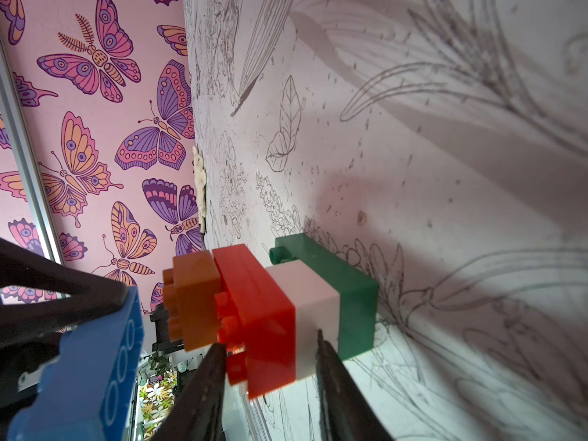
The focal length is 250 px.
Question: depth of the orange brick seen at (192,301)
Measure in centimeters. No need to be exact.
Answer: The z-distance from the camera to the orange brick seen at (192,301) is 10 centimeters.

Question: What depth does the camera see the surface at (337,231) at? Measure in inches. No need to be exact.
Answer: The depth of the surface at (337,231) is 5 inches.

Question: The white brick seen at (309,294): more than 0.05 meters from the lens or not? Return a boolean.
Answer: true

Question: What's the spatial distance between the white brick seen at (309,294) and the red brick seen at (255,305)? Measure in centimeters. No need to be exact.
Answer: The actual distance between the white brick seen at (309,294) and the red brick seen at (255,305) is close to 2 centimeters.

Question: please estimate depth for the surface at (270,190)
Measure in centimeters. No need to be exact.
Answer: Along the camera's viewing axis, the surface at (270,190) is 20 centimeters out.

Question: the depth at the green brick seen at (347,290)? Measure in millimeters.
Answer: Along the camera's viewing axis, the green brick seen at (347,290) is 100 millimeters out.

